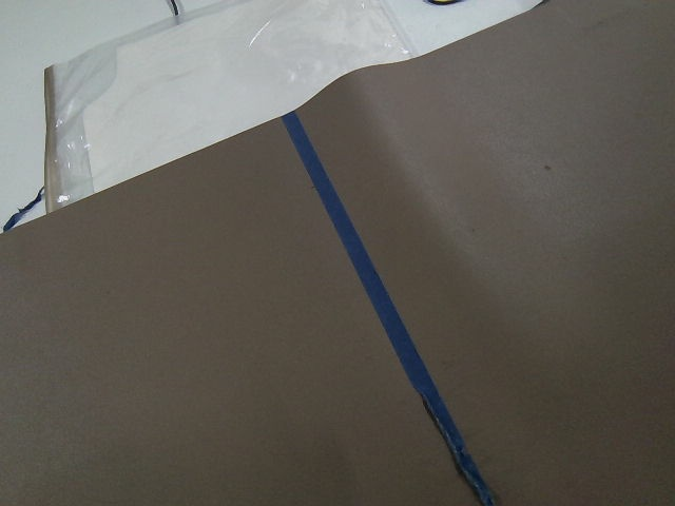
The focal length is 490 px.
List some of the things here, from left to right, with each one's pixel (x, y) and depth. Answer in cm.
1. clear plastic bag: [134, 104], 50.1 cm
2. blue tape strip: [389, 317], 26.0 cm

